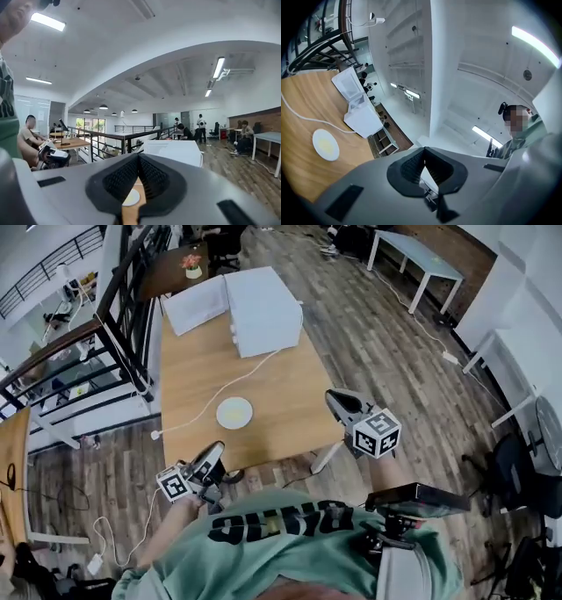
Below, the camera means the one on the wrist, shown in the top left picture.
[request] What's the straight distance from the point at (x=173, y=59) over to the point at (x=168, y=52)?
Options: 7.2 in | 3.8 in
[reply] 7.2 in
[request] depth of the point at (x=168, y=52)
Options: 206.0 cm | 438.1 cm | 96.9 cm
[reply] 96.9 cm
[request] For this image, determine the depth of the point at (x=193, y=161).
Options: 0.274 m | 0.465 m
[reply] 0.465 m
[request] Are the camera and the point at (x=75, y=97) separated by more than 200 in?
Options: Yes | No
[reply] No
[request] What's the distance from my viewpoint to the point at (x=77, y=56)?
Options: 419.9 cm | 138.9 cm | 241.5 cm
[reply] 241.5 cm
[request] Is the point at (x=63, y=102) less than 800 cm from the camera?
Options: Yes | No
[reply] Yes
